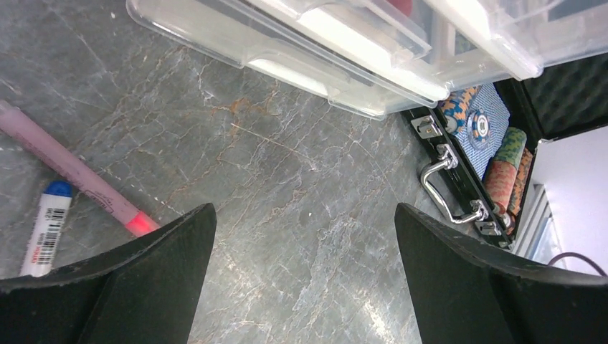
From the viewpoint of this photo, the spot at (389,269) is 0.320 m away.
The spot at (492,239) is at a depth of 0.420 m.
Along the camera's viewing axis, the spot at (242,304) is 0.221 m out.
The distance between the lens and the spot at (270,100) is 0.243 m.
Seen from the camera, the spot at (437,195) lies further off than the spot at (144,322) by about 0.275 m.
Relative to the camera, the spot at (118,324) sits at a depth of 0.074 m.
